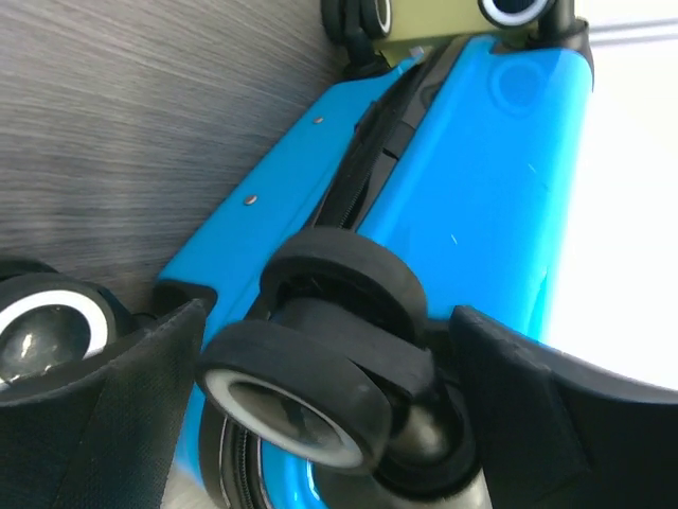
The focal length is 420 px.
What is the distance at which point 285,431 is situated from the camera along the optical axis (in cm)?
12.2

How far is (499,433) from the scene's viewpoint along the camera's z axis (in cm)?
10.1

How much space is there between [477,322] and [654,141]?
2.262 ft

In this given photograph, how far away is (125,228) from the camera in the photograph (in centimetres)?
23.5

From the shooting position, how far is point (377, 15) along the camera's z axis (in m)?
0.354

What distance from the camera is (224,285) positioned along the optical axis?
0.223 metres

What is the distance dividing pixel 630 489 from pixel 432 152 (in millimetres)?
209

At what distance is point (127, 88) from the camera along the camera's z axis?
0.224 metres

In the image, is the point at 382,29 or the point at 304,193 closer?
the point at 304,193

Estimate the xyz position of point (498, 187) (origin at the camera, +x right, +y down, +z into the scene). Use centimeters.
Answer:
(8.3, -3.7, 21.8)

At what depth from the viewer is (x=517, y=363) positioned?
0.301 ft

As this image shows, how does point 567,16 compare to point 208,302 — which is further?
point 567,16

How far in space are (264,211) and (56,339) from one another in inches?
5.20

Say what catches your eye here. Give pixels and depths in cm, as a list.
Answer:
- black double wheel (319, 366): 10.5 cm
- blue shell (477, 179): 22.5 cm

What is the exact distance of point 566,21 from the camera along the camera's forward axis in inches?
11.54

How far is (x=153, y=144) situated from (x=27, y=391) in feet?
0.671

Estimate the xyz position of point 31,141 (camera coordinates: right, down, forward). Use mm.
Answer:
(-141, -53, 187)
